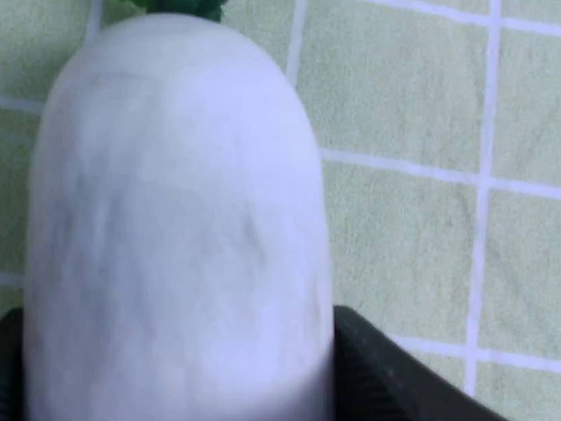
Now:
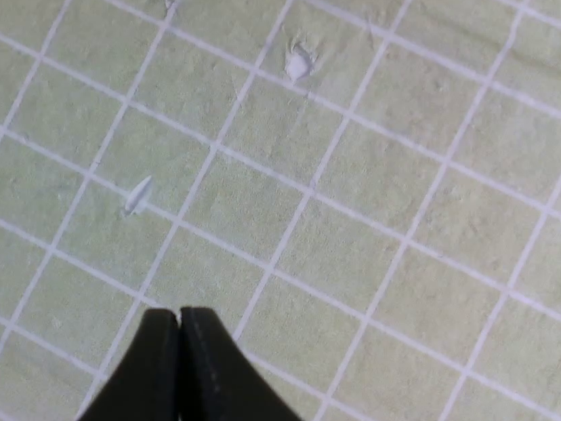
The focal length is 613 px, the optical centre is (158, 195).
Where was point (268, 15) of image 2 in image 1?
out of view
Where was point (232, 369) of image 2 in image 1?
on the gripper
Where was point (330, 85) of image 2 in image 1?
out of view
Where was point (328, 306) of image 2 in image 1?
out of view
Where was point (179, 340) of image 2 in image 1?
on the gripper
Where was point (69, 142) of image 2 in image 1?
out of view
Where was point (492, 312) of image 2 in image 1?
out of view
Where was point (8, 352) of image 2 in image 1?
out of view
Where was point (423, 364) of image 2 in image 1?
out of view
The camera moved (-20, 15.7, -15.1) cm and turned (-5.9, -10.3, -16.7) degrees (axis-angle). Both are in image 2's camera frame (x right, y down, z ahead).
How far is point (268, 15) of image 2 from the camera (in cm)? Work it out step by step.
Same point in image 1: out of view, so can't triangulate
Estimated depth ≈ 29.1 cm
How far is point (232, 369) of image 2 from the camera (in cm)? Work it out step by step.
Same point in image 1: it moves with the camera, so can't triangulate
Estimated depth ≈ 9.0 cm
